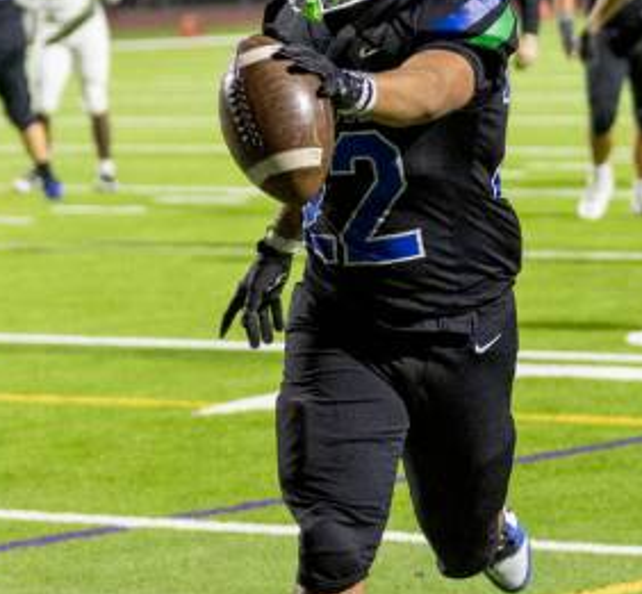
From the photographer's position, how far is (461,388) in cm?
642

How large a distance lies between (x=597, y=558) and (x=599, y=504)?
92 cm

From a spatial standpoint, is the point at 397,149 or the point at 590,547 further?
the point at 590,547

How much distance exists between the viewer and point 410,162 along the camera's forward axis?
6.37 meters

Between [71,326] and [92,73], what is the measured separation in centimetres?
844

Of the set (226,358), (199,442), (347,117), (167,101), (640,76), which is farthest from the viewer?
(167,101)

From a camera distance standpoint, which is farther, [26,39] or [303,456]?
[26,39]

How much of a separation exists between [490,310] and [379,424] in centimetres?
34

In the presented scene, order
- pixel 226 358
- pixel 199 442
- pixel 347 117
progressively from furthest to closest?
1. pixel 226 358
2. pixel 199 442
3. pixel 347 117

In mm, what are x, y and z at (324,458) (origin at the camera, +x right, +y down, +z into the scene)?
(6, 297, 6234)

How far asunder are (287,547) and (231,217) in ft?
38.7

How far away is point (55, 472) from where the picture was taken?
35.1ft

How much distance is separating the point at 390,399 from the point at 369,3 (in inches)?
29.1

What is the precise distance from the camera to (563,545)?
9.11 metres

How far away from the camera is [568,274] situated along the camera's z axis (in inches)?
665

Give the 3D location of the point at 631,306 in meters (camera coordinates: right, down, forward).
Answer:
(1.41, 0.04, 15.37)

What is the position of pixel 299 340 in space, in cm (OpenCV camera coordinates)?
(-4, 8, 647)

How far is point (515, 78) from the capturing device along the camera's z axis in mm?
37688

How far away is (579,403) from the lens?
1213cm

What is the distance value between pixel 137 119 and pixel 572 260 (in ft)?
50.2

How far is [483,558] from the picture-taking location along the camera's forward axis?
6781mm

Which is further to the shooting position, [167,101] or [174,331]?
[167,101]

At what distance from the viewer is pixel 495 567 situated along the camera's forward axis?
7667 mm
